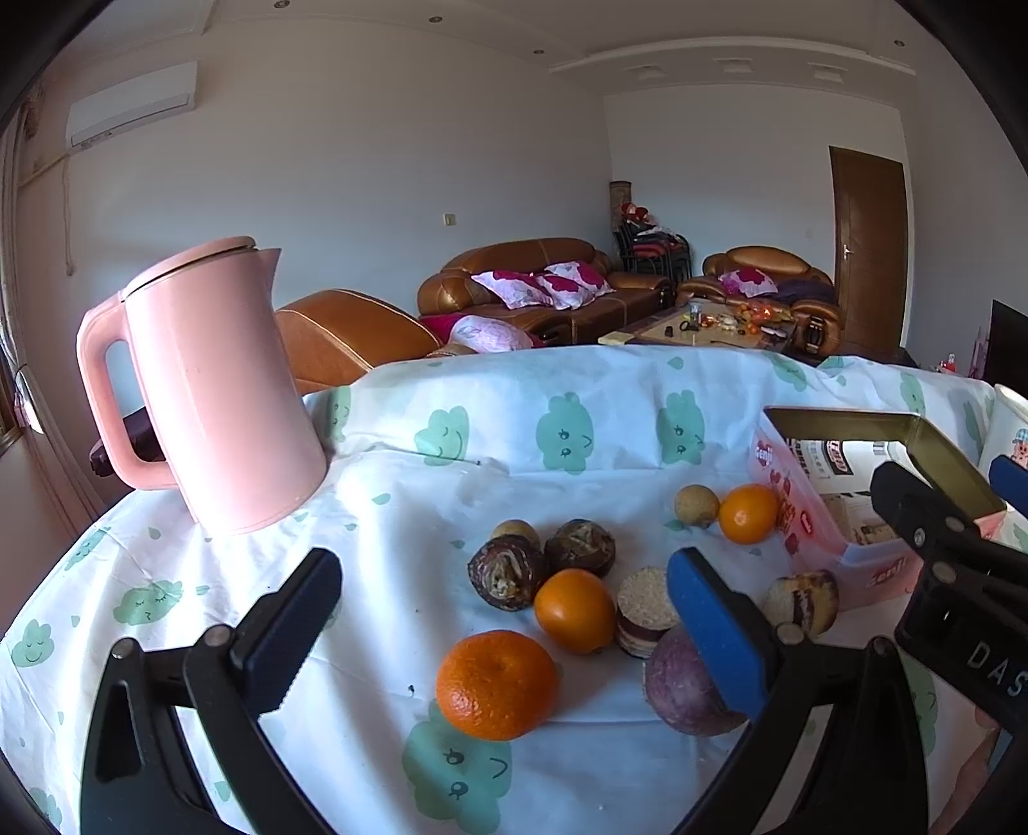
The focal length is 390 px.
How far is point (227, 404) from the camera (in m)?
0.233
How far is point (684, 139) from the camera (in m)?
3.017
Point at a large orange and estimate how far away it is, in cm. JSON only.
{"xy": [747, 514], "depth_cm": 18.8}
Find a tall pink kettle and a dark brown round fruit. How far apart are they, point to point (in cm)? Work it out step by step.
Tall pink kettle: pixel (244, 456), depth: about 24.9 cm
Dark brown round fruit: pixel (579, 543), depth: about 19.4 cm
Difference in the image plane: about 23.6 cm
Depth difference = 24.9 - 19.4 = 5.5 cm
Distance = sqrt(difference in the image plane^2 + depth difference^2) = sqrt(23.6^2 + 5.5^2) = 24.2 cm
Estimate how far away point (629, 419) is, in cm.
28.9
